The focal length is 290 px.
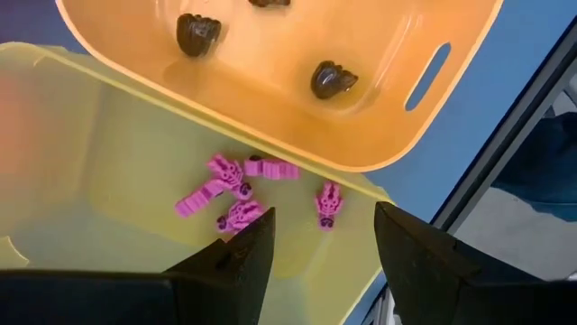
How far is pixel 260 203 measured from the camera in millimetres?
199

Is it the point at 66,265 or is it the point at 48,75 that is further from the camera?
the point at 66,265

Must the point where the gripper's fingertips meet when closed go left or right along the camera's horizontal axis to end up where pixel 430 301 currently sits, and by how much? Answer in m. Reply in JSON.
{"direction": "right", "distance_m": 0.023}

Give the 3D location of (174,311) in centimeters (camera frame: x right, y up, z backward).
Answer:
(-1.5, -1.9, -3.7)

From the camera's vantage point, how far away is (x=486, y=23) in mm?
109

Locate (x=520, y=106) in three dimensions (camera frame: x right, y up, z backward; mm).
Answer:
(144, 37, -181)

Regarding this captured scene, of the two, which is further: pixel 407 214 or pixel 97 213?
pixel 97 213

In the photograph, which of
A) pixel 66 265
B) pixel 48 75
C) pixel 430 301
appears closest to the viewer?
pixel 430 301

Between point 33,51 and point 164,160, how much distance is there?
0.295 feet

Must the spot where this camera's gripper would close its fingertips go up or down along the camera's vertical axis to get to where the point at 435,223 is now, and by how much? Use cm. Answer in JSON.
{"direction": "down", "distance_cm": 2.3}

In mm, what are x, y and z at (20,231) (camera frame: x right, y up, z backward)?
(-149, -36, -159)

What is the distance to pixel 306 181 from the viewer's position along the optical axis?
0.640 ft

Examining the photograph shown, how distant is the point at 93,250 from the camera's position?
0.184 metres

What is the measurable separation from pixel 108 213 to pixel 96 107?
75 millimetres

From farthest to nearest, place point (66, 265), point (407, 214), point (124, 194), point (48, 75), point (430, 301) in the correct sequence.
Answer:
point (124, 194) → point (66, 265) → point (48, 75) → point (407, 214) → point (430, 301)

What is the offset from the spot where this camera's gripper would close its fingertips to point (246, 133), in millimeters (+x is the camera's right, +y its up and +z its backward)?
(-29, 33, -14)

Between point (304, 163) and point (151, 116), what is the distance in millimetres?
113

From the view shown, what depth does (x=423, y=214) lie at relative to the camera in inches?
8.21

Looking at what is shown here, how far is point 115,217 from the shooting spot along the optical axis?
205mm

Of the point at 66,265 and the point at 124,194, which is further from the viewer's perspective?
the point at 124,194

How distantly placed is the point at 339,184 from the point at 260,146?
8.5cm

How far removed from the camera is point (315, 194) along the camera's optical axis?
19.9 cm

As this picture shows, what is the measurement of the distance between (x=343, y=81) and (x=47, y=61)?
0.457 ft

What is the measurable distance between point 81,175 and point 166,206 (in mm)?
57

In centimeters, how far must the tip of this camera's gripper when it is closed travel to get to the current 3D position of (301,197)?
9.0

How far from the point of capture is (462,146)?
19.1cm

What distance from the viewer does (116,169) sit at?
19.2cm
